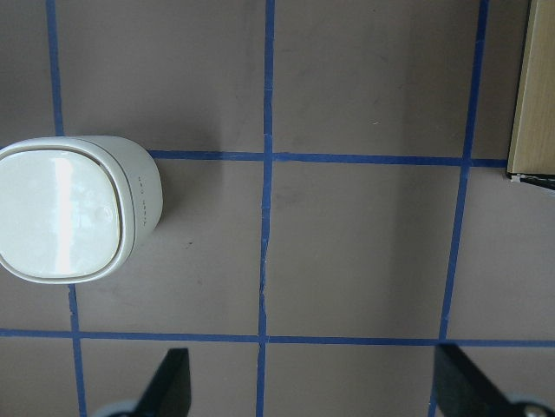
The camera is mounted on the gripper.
Input: Camera distance of the spot at column 29, row 357? Use inches. No need to be exact.
Output: 21 in
Input: How far away from the viewer does the spot at column 349, row 143 sit? Use inches. No need to be exact.
Output: 19 in
Input: Compare the depth of the spot at column 62, row 232 and the spot at column 323, row 166; which is closer to the camera?
Output: the spot at column 62, row 232
Input: I'm wondering how far the spot at column 62, row 232 is from the spot at column 349, row 143. Use inches. No need to be exact.
Output: 12 in
